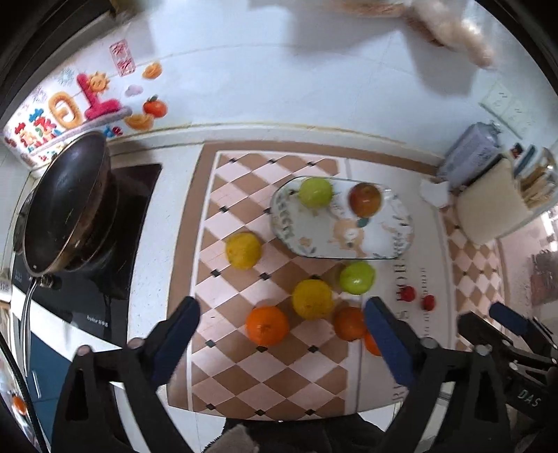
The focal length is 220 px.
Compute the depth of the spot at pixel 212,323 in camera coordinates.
Looks like 31.5 cm.
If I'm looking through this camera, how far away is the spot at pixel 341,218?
Somewhere near 38.5 cm.
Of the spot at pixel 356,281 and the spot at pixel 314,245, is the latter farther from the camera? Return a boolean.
true
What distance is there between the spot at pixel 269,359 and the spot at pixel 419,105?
About 56.5 cm, straight-line.
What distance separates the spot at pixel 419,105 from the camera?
31.4 cm.
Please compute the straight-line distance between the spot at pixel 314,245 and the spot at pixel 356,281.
I get 9.5 cm.
